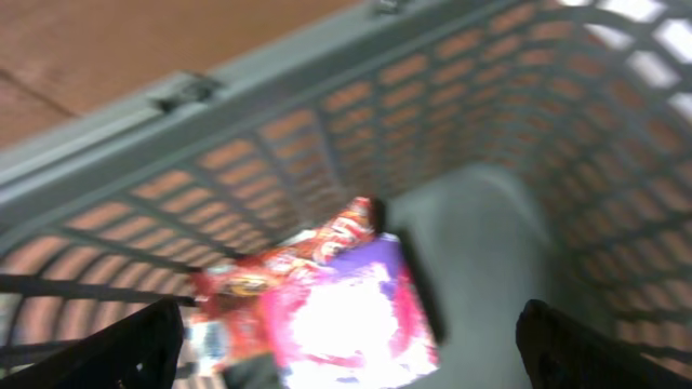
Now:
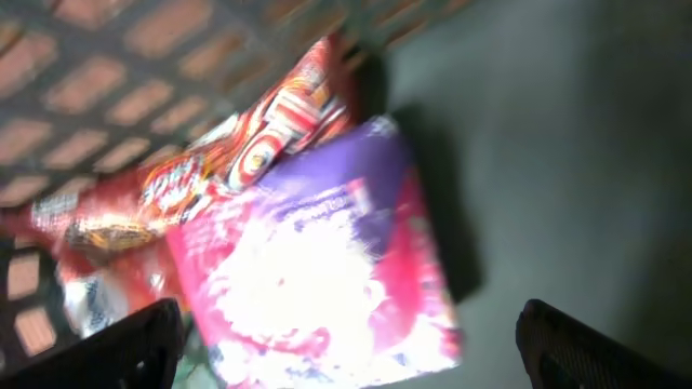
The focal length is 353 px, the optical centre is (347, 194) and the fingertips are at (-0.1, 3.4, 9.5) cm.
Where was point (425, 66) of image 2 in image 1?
[406, 210]
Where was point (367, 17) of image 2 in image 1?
[381, 188]
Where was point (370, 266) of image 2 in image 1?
[389, 308]
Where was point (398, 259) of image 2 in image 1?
[403, 306]
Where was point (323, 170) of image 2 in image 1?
[363, 258]
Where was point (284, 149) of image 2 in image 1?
[346, 246]
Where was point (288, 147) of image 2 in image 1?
[347, 245]
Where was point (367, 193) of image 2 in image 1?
[384, 270]
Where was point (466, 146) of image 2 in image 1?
[430, 249]
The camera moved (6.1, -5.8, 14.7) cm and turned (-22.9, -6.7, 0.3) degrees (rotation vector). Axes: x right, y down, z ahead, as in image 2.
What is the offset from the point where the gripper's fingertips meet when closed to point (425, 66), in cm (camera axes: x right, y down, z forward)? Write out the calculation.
In image 1: (406, 210)
Lens distortion: small
Without the rotation = (406, 210) rotated by (22.9, 6.7, -0.3) degrees = (455, 61)
Parallax in x = 455 - 425 = 30 px
Pixels from centre = 455 - 347 = 108 px
Depth = (focal length · move right - pixels from centre · move ahead) / parallax = (353 · 6.1 - 108 · 14.7) / 30 = (2153.3 - 1587.6) / 30 = 565.7 / 30 = 18.9 cm
Right of the camera = (x - centre x) · depth / focal length = (425 - 347) · 18.9 / 353 = 4.2 cm
Down from the camera = (y - centre y) · depth / focal length = (66 - 194) · 18.9 / 353 = -6.9 cm
From the fingertips = (right, down, depth) - fingertips = (4.2, -6.9, 18.9) - (-0.1, 3.4, 9.5) = (4.3, -10.3, 9.4) cm
Would closing now pinch that exact spot? no
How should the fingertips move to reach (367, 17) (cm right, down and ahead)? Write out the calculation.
In image 1: (381, 188)
Lens distortion: small
Without the rotation = (381, 188) rotated by (22.9, 6.7, -0.3) degrees = (429, 36)
Parallax in x = 429 - 367 = 62 px
Pixels from centre = 429 - 347 = 82 px
Depth = (focal length · move right - pixels from centre · move ahead) / parallax = (353 · 6.1 - 82 · 14.7) / 62 = (2153.3 - 1205.4) / 62 = 947.9 / 62 = 15.3 cm
Right of the camera = (x - centre x) · depth / focal length = (367 - 347) · 15.3 / 353 = 0.9 cm
Down from the camera = (y - centre y) · depth / focal length = (17 - 194) · 15.3 / 353 = -7.7 cm
From the fingertips = (right, down, depth) - fingertips = (0.9, -7.7, 15.3) - (-0.1, 3.4, 9.5) = (1.0, -11.1, 5.8) cm
Would closing now pinch that exact spot? no
